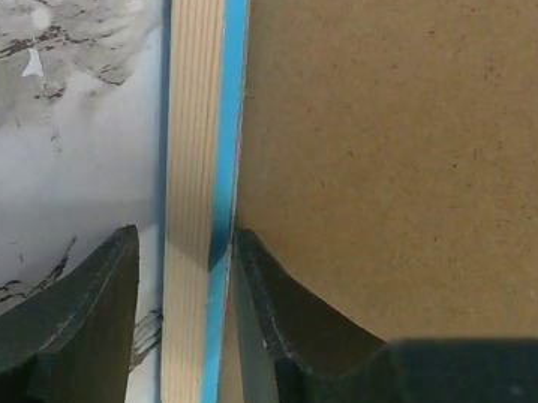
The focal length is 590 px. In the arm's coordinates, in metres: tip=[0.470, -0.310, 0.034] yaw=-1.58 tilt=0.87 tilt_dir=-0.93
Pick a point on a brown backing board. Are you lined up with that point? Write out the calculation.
Brown backing board: pixel (465, 141)
Going straight down, the gripper lands at: (180, 239)
Gap right in the image ≈ 0.042 m
Gap up in the image ≈ 0.029 m
Image right, in the arm's axes = (cos(yaw), sin(yaw)) = (cos(-1.58), sin(-1.58)) = (-0.009, -1.000)
Image up, in the arm's axes = (-sin(yaw), cos(yaw)) = (1.000, -0.009)
Move = gap right · image right + gap up · image up = 0.042 · (-0.009, -1.000) + 0.029 · (1.000, -0.009) = (0.029, -0.042) m
New position = tip + move = (0.470, -0.310) + (0.029, -0.042) = (0.499, -0.352) m
Distance to move = √(0.029² + (-0.042)²) = 0.051 m
Lined up (within 0.02 m)? 0.051 ≥ 0.02, so no
